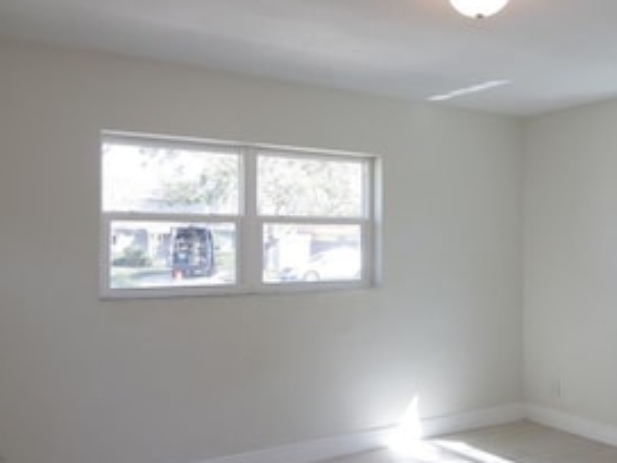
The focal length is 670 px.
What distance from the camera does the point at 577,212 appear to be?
4963mm

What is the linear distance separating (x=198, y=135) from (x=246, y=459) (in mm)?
2035

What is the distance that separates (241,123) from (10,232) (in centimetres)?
146

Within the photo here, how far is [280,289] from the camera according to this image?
4.39 meters

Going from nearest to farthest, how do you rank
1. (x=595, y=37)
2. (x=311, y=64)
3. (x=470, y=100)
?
(x=595, y=37) < (x=311, y=64) < (x=470, y=100)

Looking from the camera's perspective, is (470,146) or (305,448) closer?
(305,448)

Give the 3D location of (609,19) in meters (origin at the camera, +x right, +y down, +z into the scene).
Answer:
(1.43, -1.00, 3.08)

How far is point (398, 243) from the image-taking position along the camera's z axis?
4846 mm

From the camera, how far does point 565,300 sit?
505 cm

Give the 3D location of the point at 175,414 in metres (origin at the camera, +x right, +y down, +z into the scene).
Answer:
(-0.77, 1.09, 4.01)

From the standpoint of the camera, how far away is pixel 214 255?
14.0ft

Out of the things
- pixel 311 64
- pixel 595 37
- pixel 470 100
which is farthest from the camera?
pixel 470 100

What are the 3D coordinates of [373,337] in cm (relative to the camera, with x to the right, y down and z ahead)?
(47, 76, 471)

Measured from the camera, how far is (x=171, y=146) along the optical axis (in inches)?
164

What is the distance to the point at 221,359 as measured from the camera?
13.7ft

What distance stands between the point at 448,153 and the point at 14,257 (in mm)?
3069

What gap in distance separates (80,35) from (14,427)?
2.06 metres

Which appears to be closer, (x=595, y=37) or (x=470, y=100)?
(x=595, y=37)

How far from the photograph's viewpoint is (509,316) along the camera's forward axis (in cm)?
536

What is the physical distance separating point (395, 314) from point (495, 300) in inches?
39.6

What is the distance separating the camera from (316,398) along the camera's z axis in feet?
14.6

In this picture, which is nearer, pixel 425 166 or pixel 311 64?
pixel 311 64

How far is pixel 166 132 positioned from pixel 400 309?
205 centimetres
